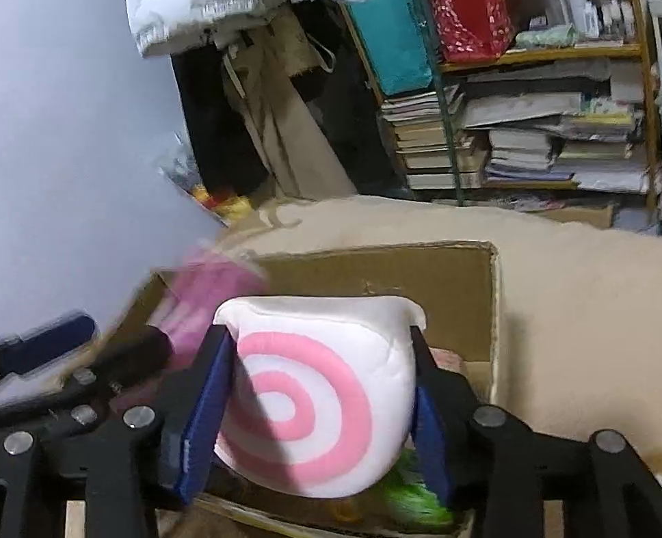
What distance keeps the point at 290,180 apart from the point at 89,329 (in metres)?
1.058

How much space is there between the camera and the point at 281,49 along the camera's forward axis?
100.2cm

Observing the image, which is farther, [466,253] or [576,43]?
[576,43]

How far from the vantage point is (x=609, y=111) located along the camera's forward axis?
0.747 m

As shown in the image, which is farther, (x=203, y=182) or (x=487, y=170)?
(x=203, y=182)

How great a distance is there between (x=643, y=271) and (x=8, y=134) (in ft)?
4.452

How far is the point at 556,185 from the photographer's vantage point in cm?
90.1

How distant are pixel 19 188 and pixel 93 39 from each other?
0.495m

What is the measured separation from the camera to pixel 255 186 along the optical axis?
46.22 inches

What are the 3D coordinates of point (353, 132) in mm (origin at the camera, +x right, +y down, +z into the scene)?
(65, -389, 1163)

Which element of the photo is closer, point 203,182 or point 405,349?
point 405,349

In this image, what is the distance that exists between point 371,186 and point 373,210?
2.414 feet

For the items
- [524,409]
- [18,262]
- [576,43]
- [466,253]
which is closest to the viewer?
[466,253]

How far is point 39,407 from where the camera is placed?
0.113m

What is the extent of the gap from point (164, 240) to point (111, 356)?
1235 mm

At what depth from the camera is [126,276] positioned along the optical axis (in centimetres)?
122.6

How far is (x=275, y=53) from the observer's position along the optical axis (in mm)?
1004

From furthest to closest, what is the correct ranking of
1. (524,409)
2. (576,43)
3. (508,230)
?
(576,43) > (508,230) > (524,409)

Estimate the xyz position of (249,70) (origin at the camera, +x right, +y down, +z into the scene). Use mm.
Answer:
(-209, -510, 989)

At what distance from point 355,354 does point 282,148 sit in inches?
44.34

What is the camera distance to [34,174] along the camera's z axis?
0.964 metres

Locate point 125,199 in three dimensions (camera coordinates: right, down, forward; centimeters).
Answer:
(-62.6, -20.2, 117.0)

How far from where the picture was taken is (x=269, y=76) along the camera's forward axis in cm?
102.6
